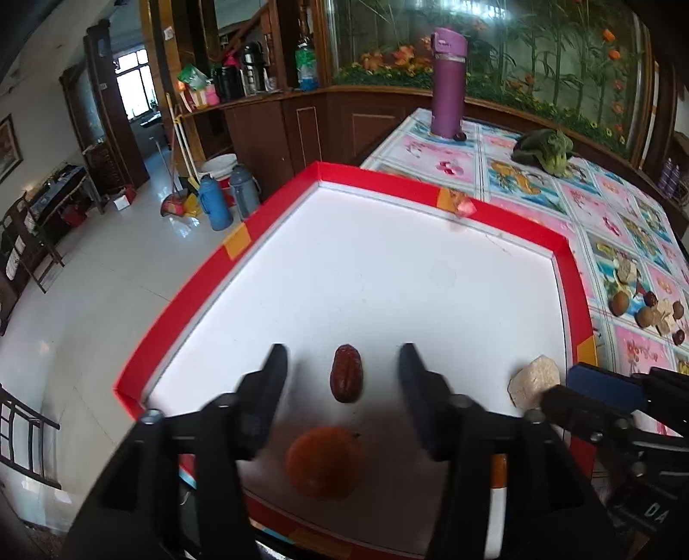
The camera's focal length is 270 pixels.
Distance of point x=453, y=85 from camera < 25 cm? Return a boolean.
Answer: False
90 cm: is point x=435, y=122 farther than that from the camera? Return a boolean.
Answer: False
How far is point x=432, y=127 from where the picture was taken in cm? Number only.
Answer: 42.7
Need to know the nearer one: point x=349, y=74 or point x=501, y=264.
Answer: point x=501, y=264
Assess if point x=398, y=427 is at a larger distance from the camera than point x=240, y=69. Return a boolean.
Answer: False
